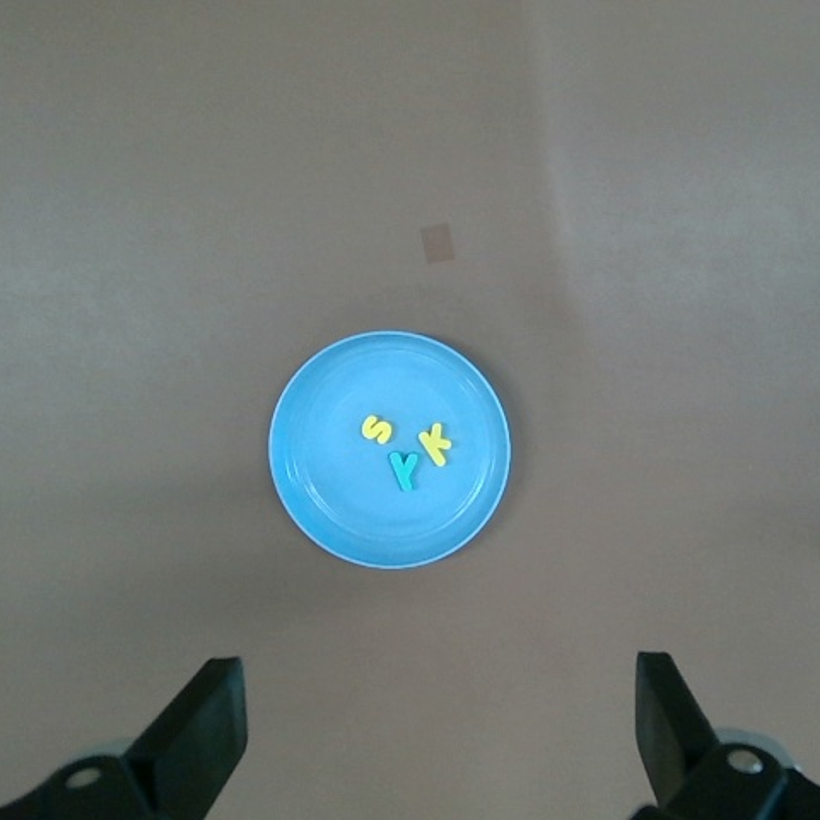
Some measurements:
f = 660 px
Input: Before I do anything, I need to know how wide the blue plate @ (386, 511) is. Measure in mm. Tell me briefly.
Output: Approximately 198 mm.
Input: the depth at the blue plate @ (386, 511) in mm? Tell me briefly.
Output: 566 mm, roughly.
